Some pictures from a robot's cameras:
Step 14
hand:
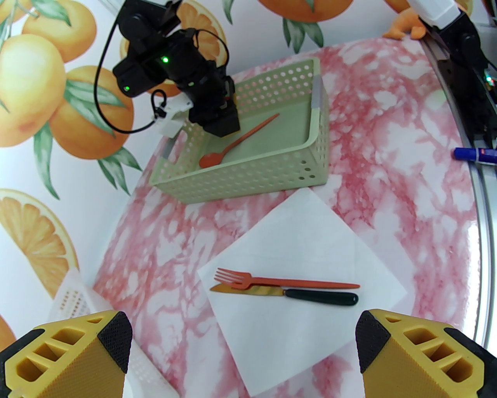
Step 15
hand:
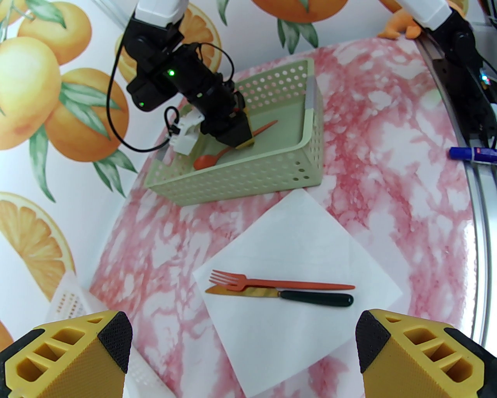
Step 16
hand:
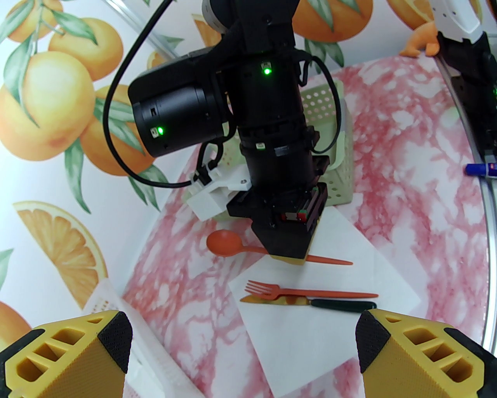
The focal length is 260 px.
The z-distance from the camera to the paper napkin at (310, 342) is 26 centimetres.
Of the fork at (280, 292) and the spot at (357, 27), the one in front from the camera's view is the fork at (280, 292).
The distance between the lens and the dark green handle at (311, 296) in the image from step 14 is 26 centimetres.
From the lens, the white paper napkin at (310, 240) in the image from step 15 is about 30 centimetres away.
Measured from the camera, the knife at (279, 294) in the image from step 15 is 28 centimetres away.
